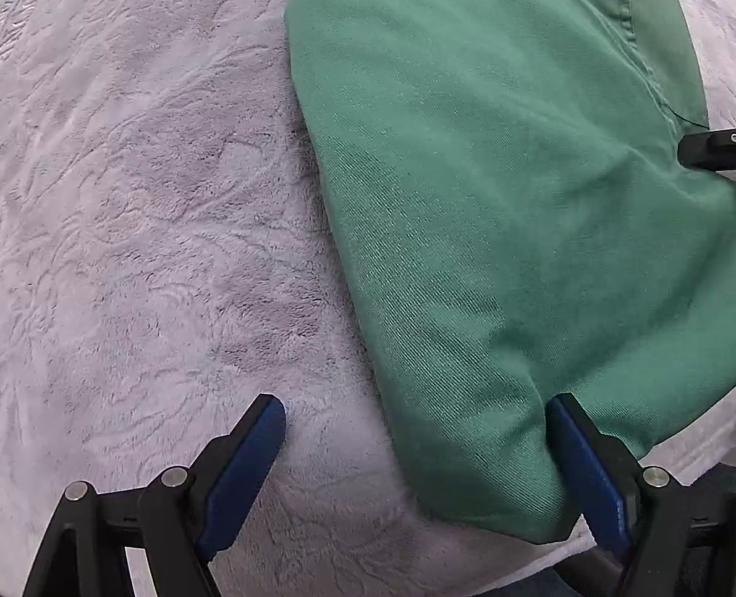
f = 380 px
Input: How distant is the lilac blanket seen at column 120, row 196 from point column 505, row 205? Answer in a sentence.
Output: They're about 163 millimeters apart.
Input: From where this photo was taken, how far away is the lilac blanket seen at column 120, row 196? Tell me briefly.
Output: 147 millimeters, roughly.
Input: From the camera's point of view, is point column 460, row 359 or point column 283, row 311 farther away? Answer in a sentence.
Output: Point column 283, row 311 is further.
